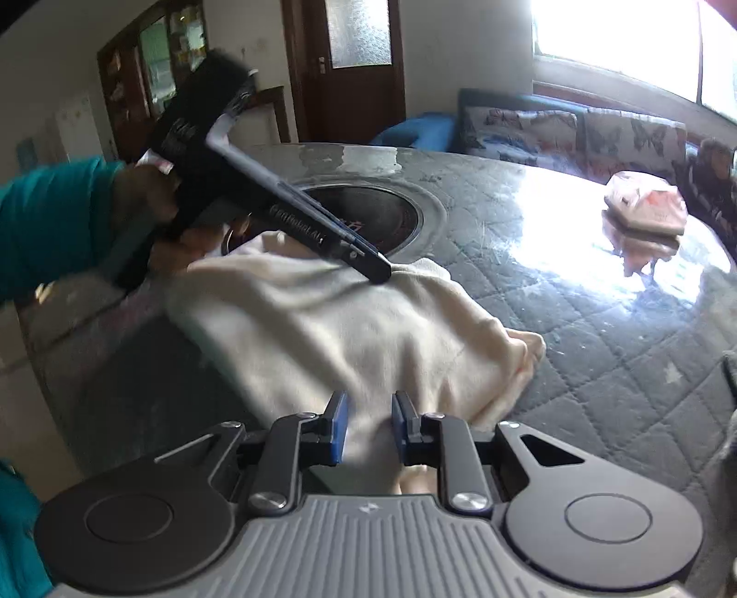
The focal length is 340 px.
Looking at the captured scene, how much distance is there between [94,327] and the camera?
27.3 cm

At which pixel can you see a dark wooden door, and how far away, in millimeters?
[349,70], 1966 millimeters

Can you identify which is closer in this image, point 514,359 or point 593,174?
point 514,359

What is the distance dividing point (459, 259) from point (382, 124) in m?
2.21

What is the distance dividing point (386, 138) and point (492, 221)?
1.08 metres

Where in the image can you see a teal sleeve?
(51, 221)

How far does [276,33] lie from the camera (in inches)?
68.43

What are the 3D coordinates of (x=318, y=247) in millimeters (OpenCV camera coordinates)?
(-30, -42, 199)

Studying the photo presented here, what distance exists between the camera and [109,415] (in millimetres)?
193

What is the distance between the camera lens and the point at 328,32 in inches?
72.84

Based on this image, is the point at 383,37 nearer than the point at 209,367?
No

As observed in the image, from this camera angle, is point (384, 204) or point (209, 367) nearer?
point (209, 367)

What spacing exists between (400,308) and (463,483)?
0.15 metres

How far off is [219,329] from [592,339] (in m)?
0.26

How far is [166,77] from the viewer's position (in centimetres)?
297.3

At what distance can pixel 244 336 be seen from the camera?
0.18 m

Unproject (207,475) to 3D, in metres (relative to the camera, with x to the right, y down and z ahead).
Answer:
(-0.033, 0.032, 0.059)

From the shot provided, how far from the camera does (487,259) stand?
30.2 centimetres

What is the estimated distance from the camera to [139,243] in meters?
0.19
